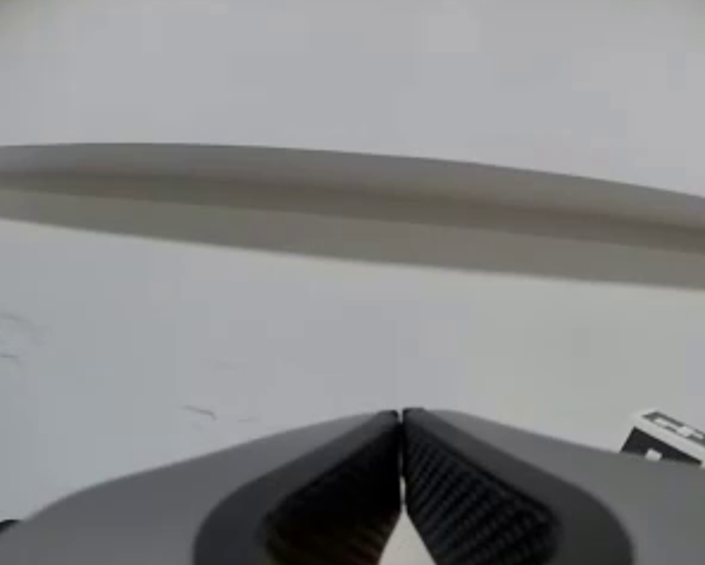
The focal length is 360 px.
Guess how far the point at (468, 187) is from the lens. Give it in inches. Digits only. 26.3
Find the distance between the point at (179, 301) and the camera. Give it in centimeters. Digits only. 73.8
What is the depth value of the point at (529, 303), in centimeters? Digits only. 67.5
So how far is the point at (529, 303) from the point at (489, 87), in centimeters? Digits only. 45.5
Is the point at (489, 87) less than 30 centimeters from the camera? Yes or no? no
